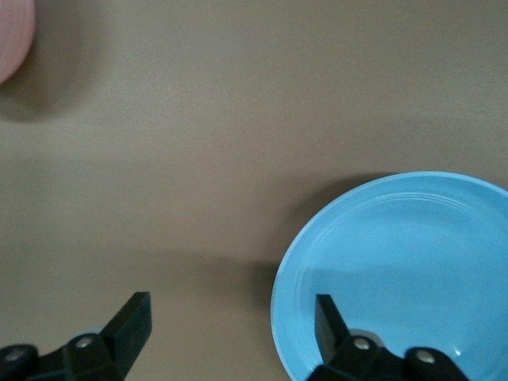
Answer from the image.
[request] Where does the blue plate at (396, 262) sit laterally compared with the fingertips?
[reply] Right 0.114 metres.
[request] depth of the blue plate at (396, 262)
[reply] Roughly 0.224 metres.
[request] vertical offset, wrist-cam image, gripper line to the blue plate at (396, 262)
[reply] Up 0.001 metres.
